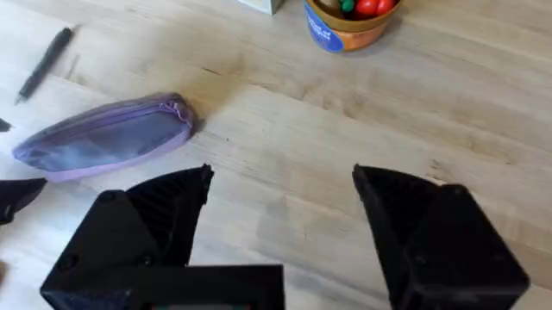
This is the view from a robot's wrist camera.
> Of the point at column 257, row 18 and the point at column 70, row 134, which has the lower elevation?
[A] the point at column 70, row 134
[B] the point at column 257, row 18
B
